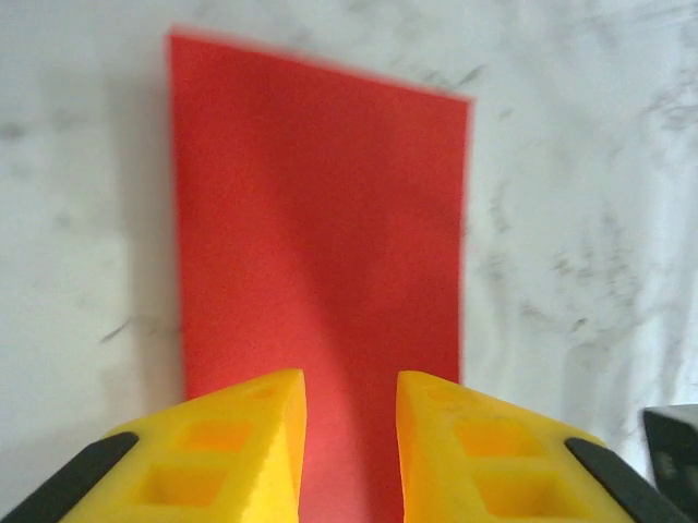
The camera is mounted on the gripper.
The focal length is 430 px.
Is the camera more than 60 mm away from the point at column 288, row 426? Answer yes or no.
yes
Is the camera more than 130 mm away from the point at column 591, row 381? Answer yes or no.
yes
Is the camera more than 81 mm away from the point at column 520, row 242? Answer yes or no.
yes
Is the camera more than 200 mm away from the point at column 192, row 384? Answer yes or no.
no
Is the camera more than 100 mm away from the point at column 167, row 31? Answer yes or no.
no
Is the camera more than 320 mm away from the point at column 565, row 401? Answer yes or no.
no
